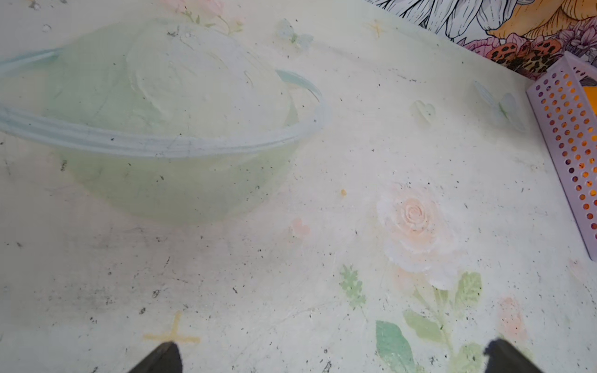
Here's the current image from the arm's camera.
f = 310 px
1. the lavender perforated basket near <578, 156> further from lens than the spot at <32, 309>
Write 1 for yes and 0 for no.
1
2. camera distance: the spot at <192, 234> less than the spot at <551, 315>? Write 1 for yes and 0 for no.
1
3. Along the viewing direction, how far away is the spot at <486, 122>? [inches]
17.9 in
